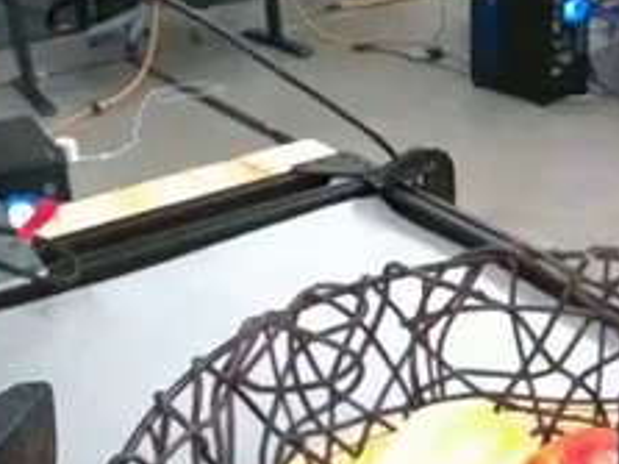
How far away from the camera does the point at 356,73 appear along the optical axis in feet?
13.642

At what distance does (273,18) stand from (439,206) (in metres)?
4.058

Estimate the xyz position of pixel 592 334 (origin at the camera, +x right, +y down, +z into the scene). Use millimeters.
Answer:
(168, 62, 543)

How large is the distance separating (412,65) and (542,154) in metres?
1.266

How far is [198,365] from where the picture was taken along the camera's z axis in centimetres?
34.5

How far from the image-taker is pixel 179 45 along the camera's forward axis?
4.721 metres

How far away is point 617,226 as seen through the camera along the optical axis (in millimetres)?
2562

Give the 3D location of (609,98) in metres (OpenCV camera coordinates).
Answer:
(1.152, -0.511, 3.559)

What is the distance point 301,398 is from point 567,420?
125mm

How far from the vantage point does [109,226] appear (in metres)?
0.716

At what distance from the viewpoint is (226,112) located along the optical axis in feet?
12.245

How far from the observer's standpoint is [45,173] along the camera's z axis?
6.781ft

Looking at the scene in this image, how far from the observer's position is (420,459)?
34.9cm

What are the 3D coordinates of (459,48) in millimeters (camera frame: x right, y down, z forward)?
(688, -843, 4255)

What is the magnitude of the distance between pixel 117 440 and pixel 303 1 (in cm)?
472.3

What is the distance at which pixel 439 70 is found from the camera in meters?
4.073
